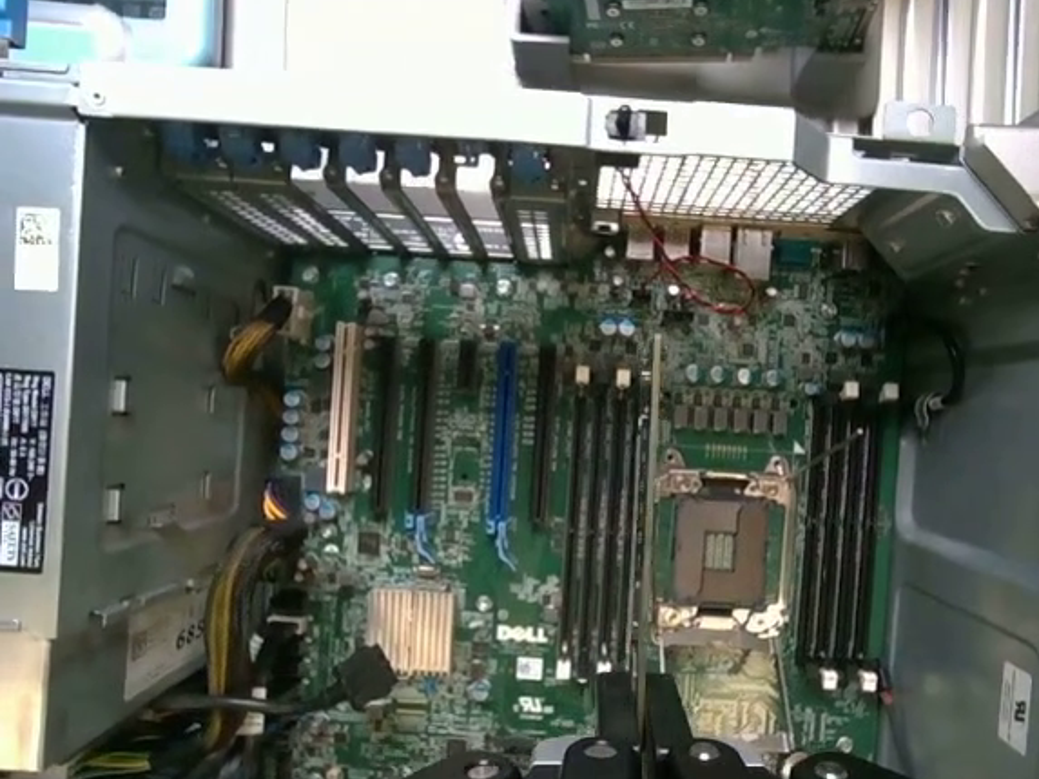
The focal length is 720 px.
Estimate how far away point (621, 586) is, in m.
0.373
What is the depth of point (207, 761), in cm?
31.2
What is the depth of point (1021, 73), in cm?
39.5
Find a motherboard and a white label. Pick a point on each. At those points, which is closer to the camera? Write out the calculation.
Motherboard: at (485, 417), depth ≈ 37.3 cm
White label: at (38, 223), depth ≈ 22.2 cm
Depths: 22.2 < 37.3
Answer: white label
